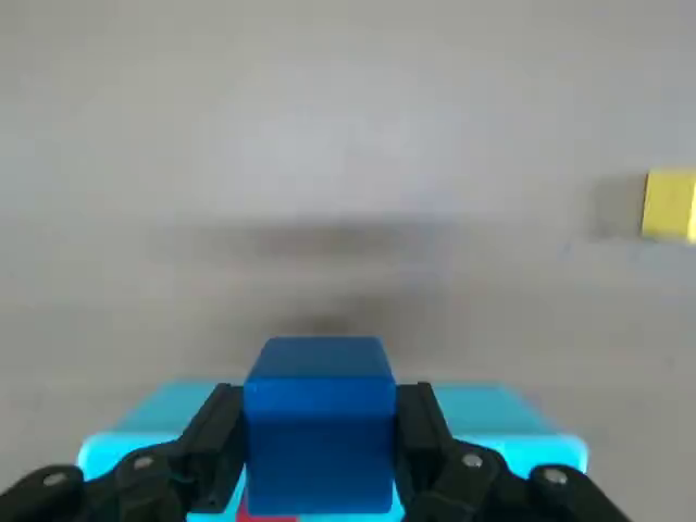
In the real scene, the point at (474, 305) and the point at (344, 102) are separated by 8 inches, point to point.
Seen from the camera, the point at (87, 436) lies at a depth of 14 inches.
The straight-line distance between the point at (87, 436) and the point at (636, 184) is 20 inches.
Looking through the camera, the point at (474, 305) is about 14 inches away.
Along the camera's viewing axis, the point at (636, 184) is 13 inches out.
